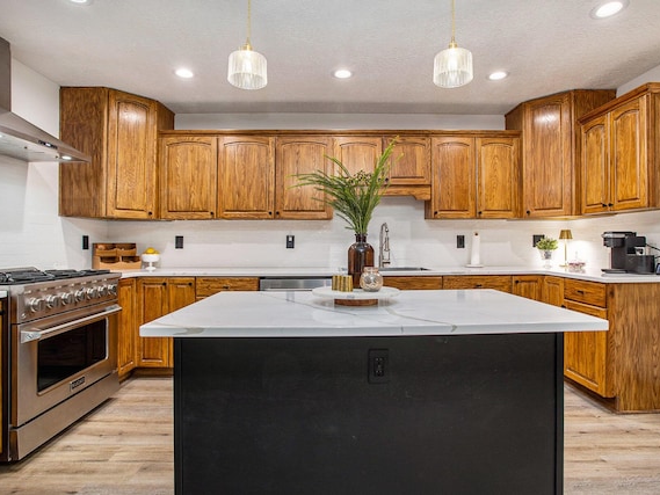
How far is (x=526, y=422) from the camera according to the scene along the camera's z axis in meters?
1.47

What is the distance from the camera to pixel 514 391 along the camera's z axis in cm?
147

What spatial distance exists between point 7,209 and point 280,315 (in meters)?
2.58

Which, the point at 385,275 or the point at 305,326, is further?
the point at 385,275

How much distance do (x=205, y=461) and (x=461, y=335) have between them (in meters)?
1.00

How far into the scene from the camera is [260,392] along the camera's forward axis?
1434 millimetres

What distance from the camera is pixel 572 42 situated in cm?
266

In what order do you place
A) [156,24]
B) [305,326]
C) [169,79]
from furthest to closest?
1. [169,79]
2. [156,24]
3. [305,326]

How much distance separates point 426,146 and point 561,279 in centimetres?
165

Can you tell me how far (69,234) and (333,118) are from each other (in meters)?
2.61

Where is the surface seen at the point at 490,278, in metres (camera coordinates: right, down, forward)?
(1.39, 0.27, 3.51)

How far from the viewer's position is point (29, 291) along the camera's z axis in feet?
7.27

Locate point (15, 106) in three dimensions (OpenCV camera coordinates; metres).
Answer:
(-2.24, -1.01, 2.98)

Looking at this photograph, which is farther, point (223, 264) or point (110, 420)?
point (223, 264)

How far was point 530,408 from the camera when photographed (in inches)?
57.7

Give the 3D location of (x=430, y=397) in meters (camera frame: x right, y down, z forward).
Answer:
(0.36, 0.53, 1.45)

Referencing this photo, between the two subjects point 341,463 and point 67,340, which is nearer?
point 341,463

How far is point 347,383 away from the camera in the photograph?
144 centimetres

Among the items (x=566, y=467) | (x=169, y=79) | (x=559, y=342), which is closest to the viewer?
(x=559, y=342)

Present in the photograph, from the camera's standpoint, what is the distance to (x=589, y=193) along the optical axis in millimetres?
3326

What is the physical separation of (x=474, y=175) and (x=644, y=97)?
1.38 m

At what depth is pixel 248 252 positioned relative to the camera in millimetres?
4122

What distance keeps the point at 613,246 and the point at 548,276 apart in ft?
1.84
